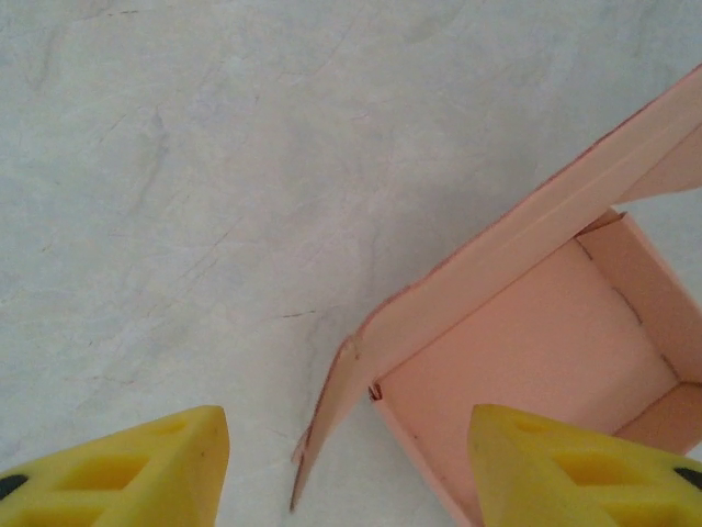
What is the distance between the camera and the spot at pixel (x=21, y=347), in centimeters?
Close to 22.5 centimeters.
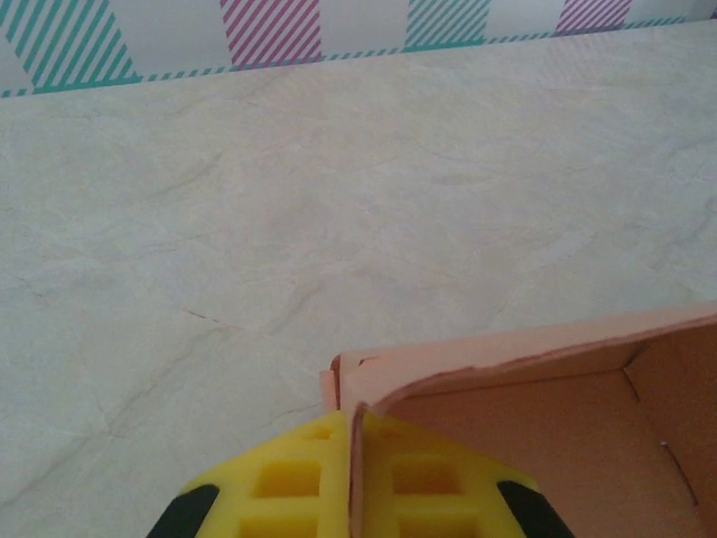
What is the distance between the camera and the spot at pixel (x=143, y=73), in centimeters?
Close to 40.1 centimeters.
